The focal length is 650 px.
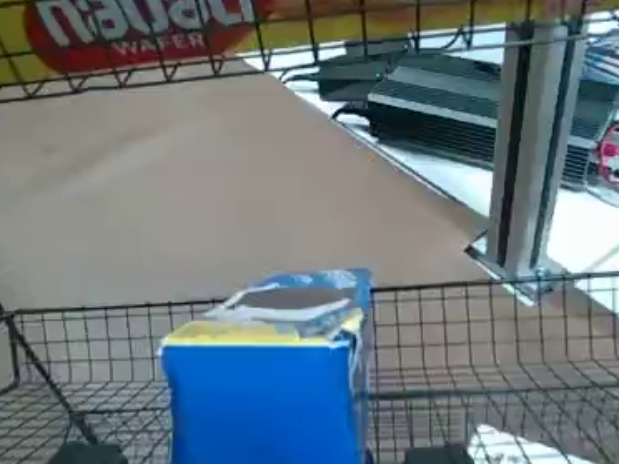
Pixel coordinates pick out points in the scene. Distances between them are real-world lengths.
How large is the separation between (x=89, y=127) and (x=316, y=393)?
2.473ft

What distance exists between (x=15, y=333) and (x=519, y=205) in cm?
37.6

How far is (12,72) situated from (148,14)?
1.63 inches

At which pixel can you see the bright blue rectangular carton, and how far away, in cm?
(267, 428), 18.1 cm

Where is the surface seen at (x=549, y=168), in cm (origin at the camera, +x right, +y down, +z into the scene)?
(18.3, -4.8, 49.3)

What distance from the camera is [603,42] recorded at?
2.657ft

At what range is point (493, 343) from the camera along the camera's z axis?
506 millimetres

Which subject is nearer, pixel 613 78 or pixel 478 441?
pixel 478 441

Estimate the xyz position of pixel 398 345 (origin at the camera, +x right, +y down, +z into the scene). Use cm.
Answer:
(7.2, 9.2, 52.2)

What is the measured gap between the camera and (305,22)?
161 mm

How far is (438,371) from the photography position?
1.660 ft

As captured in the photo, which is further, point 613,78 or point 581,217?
point 613,78

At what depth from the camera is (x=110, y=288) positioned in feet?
2.037

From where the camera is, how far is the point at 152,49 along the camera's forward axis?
16.8cm

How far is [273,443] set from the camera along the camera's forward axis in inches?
7.11

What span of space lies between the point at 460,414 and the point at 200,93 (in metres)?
0.579

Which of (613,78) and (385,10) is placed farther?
(613,78)

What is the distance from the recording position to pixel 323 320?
21.2 cm
